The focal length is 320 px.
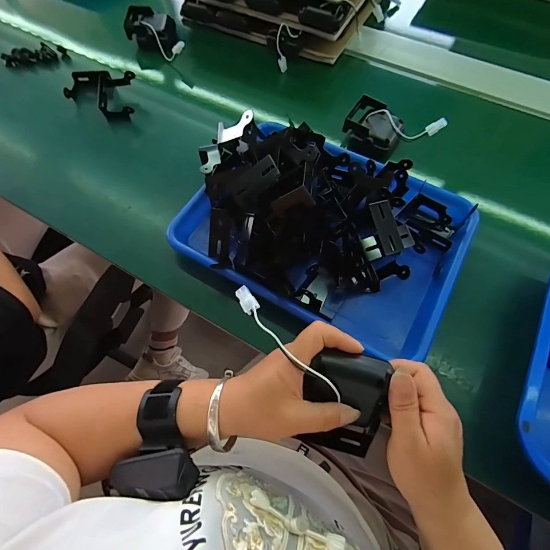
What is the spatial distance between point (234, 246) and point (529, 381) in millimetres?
338

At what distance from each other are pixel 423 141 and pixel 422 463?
1.605 meters

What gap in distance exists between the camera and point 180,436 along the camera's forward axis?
0.891 feet

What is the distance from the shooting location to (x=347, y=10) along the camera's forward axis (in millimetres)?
529

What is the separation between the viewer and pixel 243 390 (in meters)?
0.260

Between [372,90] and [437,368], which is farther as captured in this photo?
[372,90]

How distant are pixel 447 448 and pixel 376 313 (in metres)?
0.168

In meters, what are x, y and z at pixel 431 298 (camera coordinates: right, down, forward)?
(0.179, 0.027, 0.368)

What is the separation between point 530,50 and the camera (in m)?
0.787

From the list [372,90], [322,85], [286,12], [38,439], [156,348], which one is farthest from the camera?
[372,90]

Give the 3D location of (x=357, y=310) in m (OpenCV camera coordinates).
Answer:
(0.098, 0.042, 0.382)

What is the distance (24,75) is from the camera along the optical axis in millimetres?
603

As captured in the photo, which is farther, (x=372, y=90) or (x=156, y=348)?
(x=372, y=90)

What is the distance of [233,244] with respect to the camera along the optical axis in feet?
1.315

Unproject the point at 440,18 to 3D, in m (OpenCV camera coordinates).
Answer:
(0.452, -0.702, 0.878)

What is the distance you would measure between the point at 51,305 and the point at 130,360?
0.354 m

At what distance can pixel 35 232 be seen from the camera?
0.792m

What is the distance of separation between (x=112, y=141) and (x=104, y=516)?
1.649ft

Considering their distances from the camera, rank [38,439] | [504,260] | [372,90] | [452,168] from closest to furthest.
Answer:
[38,439], [504,260], [372,90], [452,168]

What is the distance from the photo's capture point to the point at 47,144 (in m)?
0.506

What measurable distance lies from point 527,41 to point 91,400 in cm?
114.7

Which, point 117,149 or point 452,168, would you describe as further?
point 452,168

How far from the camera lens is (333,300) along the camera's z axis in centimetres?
39.1
